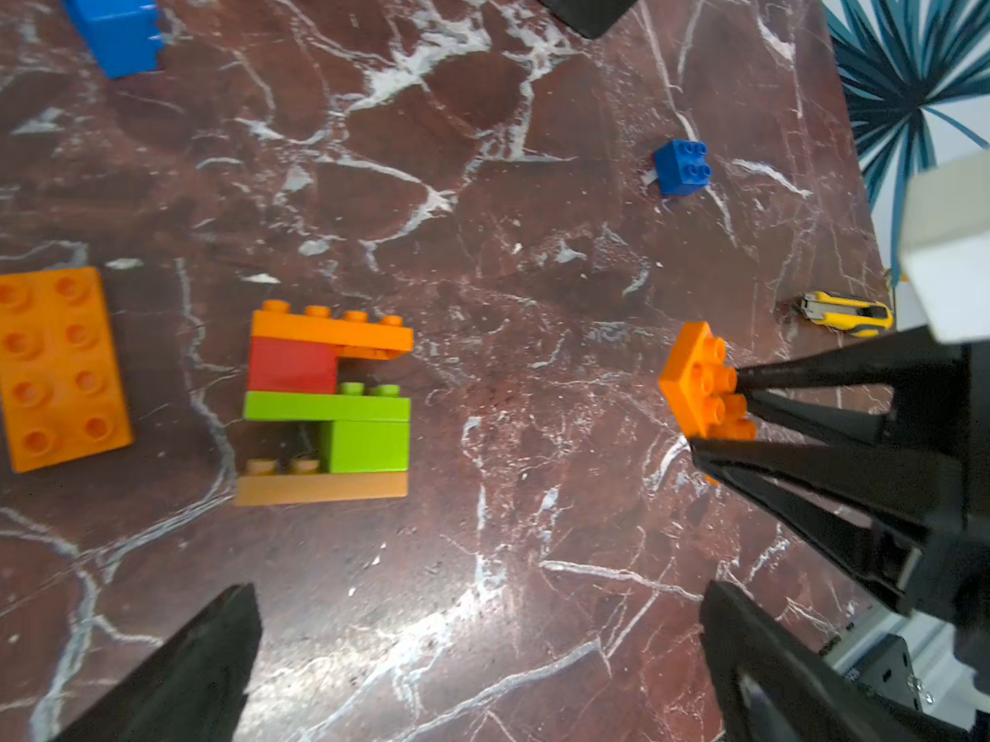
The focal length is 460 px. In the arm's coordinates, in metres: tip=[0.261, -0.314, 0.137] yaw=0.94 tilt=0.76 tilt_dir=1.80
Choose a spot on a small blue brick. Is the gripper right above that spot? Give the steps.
Small blue brick: at (681, 165)
Going straight down, the gripper lands at: (347, 503)
Error right in the image ≈ 0.228 m
Error up in the image ≈ 0.183 m
Image right, in the arm's axes = (cos(yaw), sin(yaw)) = (cos(0.94), sin(0.94)) = (0.590, 0.808)
Image up, in the arm's axes = (-sin(yaw), cos(yaw)) = (-0.808, 0.590)
Move = error right × image right + error up × image up = 0.228 × (0.590, 0.808) + 0.183 × (-0.808, 0.590) = (-0.013, 0.292) m
Goal = tip + move = (0.261, -0.314) + (-0.013, 0.292) = (0.248, -0.022) m
Length of the move = √((-0.013)² + 0.292²) = 0.292 m
Lined up (within 0.02 m)? 0.292 ≥ 0.02, so no
